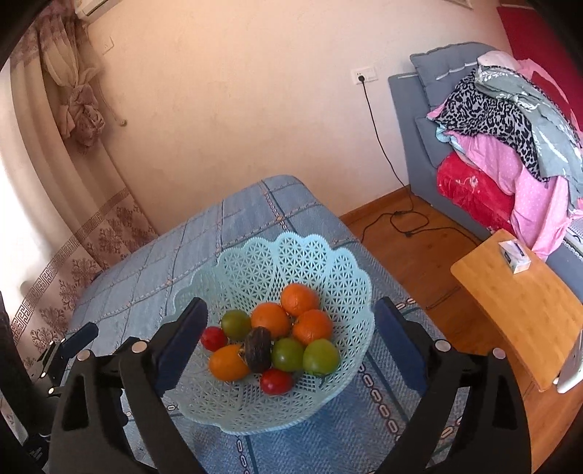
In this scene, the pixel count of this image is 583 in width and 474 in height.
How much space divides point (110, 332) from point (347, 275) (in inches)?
18.67

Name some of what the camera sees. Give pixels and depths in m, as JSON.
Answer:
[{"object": "sofa", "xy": [419, 120], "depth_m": 1.017}, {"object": "dark fruit", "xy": [257, 349], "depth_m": 0.160}, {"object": "basket", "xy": [327, 263], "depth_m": 0.228}]

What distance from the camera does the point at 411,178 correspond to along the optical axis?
140.0 centimetres

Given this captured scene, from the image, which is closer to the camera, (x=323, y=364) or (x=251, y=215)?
(x=323, y=364)

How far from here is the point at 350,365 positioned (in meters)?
0.13

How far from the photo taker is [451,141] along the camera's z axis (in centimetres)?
90.1

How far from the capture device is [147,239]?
1.17m

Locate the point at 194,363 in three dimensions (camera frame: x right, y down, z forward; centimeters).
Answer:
(-9.5, 12.6, 18.7)

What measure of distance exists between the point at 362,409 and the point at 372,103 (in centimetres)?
145.2

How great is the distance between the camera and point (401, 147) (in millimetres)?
1305

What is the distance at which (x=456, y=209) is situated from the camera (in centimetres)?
106.6

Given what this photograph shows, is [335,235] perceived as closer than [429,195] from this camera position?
Yes

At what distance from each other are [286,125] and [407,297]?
1144mm

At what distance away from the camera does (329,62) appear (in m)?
0.95

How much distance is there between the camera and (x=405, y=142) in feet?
4.11

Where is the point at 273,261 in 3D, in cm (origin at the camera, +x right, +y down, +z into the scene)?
(-1.8, 2.6, 27.0)

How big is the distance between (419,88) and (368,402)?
154.2 centimetres

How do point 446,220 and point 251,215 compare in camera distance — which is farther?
point 446,220
